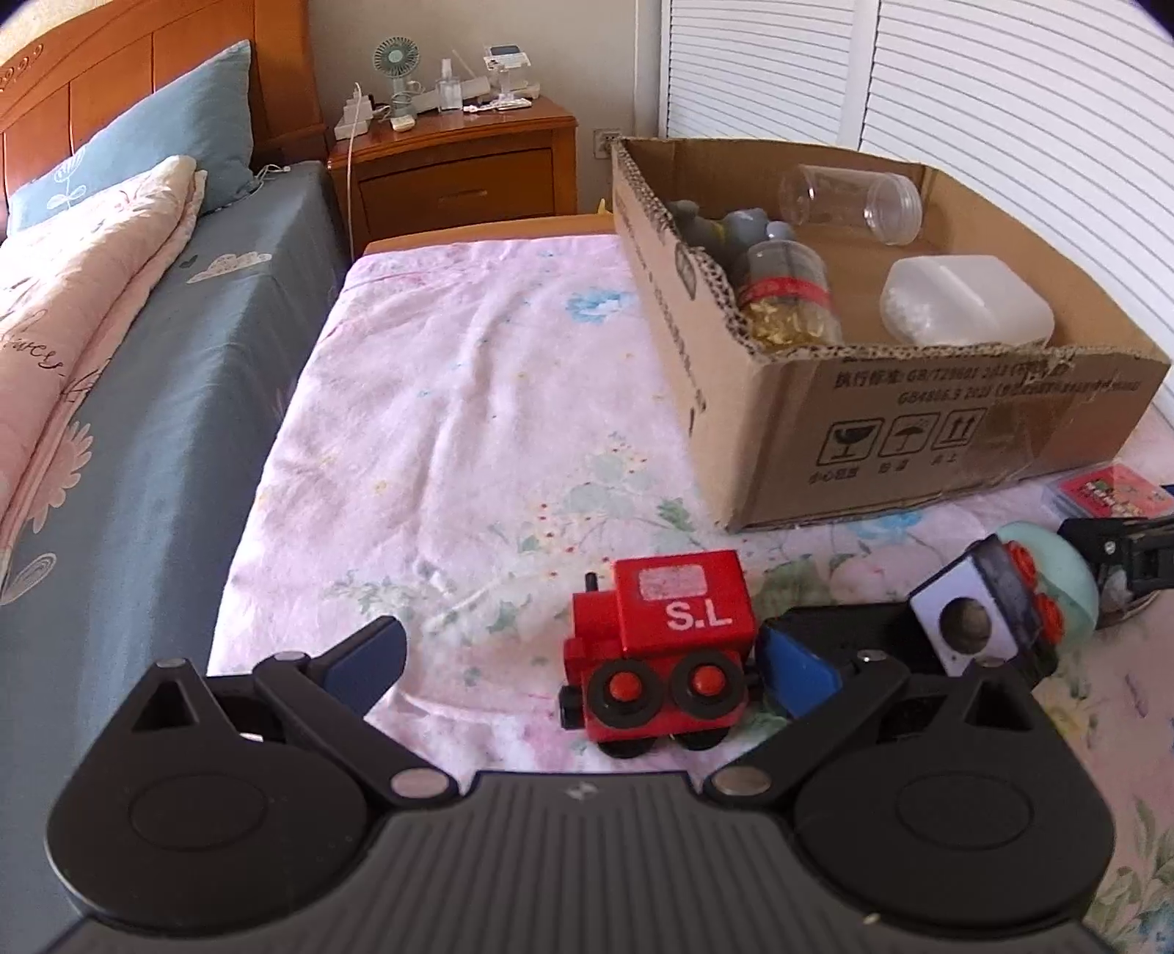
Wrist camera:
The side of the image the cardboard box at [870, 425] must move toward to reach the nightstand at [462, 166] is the left.
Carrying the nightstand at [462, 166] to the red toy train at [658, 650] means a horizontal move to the right in the frame.
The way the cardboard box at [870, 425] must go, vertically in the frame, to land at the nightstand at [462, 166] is up.
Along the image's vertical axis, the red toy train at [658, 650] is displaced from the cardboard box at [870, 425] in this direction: down.
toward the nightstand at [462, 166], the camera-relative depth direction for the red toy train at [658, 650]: farther
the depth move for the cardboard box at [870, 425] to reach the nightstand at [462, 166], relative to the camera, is farther
